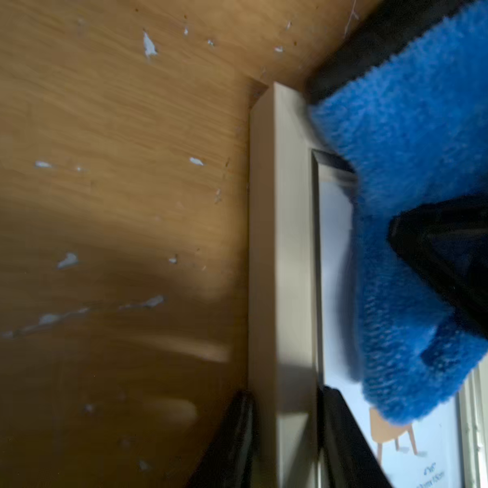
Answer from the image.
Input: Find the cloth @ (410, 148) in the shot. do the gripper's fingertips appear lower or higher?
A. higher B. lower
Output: B
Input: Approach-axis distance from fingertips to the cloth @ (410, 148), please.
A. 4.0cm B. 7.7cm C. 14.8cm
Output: A
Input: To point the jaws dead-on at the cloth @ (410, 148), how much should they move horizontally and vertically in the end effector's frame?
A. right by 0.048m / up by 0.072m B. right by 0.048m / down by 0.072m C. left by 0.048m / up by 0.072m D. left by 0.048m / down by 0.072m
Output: A
